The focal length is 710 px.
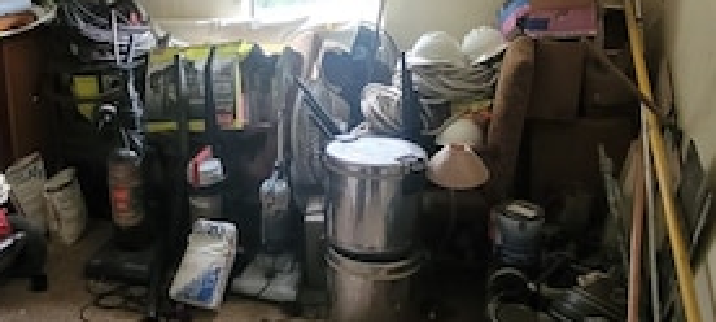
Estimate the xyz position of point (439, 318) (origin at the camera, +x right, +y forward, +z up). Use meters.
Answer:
(0.29, 2.83, -0.59)

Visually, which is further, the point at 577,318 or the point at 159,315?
the point at 159,315

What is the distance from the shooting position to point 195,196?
3.05 meters

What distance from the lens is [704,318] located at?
179 cm

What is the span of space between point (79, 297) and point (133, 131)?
728mm

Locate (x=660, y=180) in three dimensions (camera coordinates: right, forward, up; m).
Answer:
(0.82, 2.10, -0.05)

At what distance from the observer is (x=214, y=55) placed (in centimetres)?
308

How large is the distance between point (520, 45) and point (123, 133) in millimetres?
1688

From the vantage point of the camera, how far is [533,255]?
2.69 m

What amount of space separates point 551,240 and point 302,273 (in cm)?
98

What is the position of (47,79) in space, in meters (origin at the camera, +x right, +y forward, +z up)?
(-1.53, 3.33, 0.40)

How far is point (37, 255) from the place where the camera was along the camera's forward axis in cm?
292

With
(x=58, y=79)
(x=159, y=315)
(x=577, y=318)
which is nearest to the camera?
(x=577, y=318)

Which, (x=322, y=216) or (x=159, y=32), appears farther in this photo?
(x=159, y=32)

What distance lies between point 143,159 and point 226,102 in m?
0.44

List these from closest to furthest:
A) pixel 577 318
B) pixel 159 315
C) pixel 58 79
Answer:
pixel 577 318 → pixel 159 315 → pixel 58 79

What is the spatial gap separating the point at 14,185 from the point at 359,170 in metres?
1.75

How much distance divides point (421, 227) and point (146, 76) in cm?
139

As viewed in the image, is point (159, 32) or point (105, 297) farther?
point (159, 32)

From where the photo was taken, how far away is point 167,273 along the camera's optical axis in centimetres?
295

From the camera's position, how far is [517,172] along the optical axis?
9.76ft

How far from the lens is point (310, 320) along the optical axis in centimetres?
280

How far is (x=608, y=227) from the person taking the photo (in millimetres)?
2731
